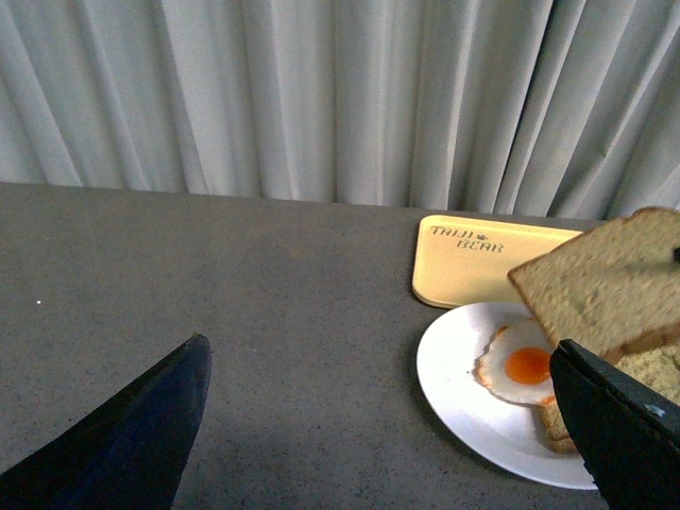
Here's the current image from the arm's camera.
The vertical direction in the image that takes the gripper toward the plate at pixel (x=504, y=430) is down.
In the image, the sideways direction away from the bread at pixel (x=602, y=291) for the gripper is left.
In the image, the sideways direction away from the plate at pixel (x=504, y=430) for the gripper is left.
